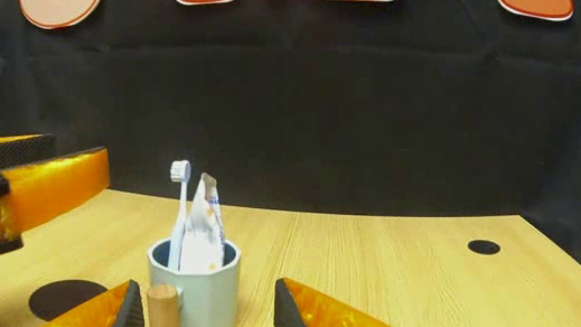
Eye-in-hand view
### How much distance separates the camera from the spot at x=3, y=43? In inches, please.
24.2 inches.

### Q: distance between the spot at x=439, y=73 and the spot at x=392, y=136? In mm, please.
141 millimetres.

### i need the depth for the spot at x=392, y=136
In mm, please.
588 millimetres.

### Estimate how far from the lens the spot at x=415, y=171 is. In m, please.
0.612 metres.

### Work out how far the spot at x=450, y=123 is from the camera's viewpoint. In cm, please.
56.0 centimetres.

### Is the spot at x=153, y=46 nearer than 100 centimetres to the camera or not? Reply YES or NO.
YES.

